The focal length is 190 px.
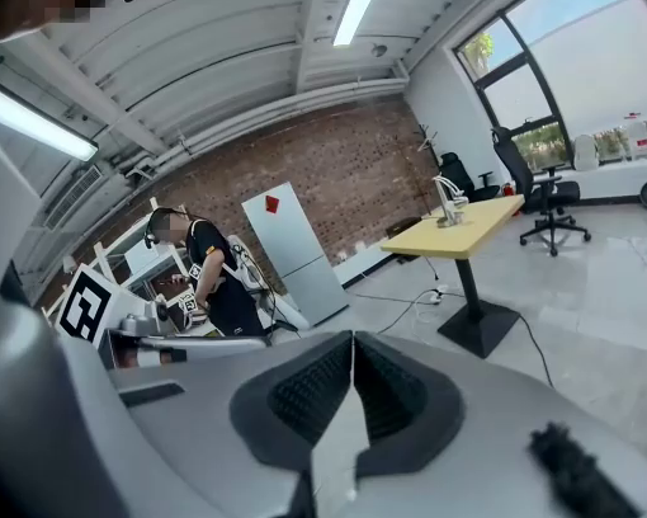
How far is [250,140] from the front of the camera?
2254mm

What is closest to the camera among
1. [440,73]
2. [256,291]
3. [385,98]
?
[256,291]

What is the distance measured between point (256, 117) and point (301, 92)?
2.291 ft

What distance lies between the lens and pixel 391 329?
57.74 inches

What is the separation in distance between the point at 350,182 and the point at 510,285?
2.266 metres

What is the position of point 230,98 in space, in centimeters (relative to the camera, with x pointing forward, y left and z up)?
(181.8, 124.7, 191.8)

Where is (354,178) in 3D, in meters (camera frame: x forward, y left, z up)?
(2.552, -0.427, 1.158)

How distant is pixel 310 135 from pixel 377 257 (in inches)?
79.99

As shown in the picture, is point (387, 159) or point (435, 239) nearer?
point (435, 239)

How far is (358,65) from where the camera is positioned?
1951 mm

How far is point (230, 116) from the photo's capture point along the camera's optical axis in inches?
83.54

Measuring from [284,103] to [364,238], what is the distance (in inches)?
81.84

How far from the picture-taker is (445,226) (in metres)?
0.803

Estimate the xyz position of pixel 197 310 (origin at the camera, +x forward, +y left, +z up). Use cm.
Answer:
(102.2, 72.5, -30.2)

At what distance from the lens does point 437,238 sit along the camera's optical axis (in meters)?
0.760

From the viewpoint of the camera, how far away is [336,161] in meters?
2.480

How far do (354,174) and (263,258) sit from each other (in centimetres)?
171.8

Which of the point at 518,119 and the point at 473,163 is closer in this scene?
the point at 518,119

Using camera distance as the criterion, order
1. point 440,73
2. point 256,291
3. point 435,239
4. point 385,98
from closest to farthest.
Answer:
point 435,239, point 256,291, point 440,73, point 385,98

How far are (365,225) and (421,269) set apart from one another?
1041 mm

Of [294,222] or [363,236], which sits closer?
[294,222]

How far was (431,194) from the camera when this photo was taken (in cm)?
279.9

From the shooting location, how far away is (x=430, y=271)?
1.892 m
